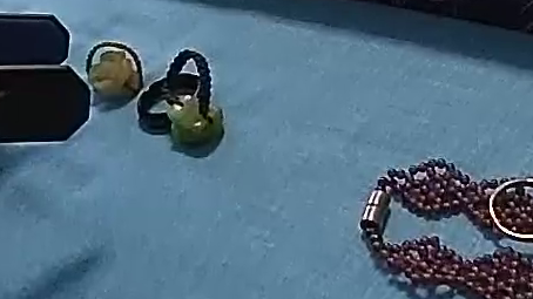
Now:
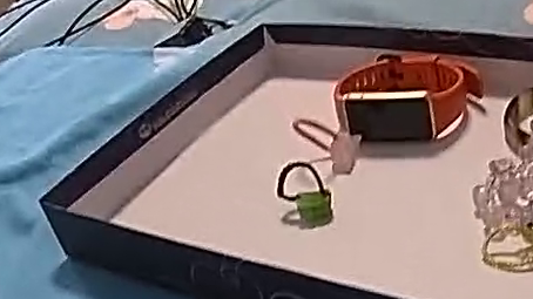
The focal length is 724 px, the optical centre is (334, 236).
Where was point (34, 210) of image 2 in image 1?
out of view
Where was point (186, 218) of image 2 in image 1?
out of view
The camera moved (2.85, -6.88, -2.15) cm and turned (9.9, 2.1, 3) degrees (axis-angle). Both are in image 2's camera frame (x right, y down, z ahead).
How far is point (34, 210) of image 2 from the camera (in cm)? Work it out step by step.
In image 1: out of view, so can't triangulate
Estimated depth ≈ 36.3 cm
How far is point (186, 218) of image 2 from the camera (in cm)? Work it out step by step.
In image 1: out of view, so can't triangulate
Estimated depth ≈ 32.7 cm
